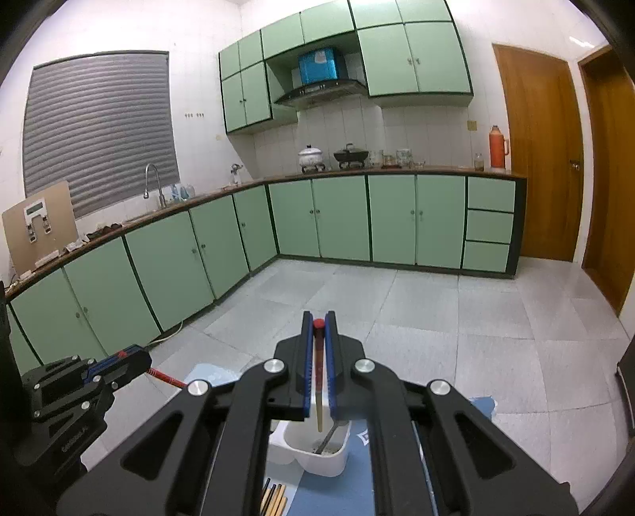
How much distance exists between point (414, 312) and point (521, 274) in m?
1.092

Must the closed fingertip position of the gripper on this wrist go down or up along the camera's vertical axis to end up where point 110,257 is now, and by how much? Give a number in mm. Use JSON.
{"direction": "up", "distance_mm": 49}

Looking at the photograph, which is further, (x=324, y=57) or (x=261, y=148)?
(x=261, y=148)

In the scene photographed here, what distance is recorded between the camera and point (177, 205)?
1454 mm

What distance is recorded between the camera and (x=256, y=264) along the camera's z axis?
6.926 feet

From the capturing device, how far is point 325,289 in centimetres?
176.9

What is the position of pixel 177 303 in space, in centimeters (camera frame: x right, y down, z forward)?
(-94.4, 29.4, 141.7)

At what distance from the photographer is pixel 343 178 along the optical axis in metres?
1.780

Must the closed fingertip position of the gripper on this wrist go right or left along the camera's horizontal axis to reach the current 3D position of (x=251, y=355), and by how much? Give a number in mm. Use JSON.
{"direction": "left", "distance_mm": 366}

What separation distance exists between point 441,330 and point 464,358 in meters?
0.238

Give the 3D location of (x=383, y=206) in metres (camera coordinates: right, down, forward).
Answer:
(0.477, -0.392, 1.732)

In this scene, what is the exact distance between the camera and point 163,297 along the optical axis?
132.3 cm

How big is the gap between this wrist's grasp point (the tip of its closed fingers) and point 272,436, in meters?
0.197

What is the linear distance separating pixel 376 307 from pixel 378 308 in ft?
0.050

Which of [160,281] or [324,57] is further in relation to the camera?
[324,57]

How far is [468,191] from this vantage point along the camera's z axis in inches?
54.22

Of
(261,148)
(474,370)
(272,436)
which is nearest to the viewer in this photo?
(272,436)

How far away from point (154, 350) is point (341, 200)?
68.86 inches

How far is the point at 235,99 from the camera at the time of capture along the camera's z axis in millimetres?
1991

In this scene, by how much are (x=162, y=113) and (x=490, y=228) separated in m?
2.811

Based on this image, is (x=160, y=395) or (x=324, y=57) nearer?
(x=160, y=395)

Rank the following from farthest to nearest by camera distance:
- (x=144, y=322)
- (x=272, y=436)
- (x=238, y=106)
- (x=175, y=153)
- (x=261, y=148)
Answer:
1. (x=261, y=148)
2. (x=238, y=106)
3. (x=175, y=153)
4. (x=144, y=322)
5. (x=272, y=436)

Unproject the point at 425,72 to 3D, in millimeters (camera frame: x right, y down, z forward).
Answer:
(755, -1320, 1212)

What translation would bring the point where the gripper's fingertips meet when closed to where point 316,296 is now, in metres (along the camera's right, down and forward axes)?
(-0.016, 0.223, 1.566)

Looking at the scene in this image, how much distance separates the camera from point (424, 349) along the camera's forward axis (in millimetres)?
1083

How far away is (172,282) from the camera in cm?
137.9

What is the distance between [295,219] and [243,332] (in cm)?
113.3
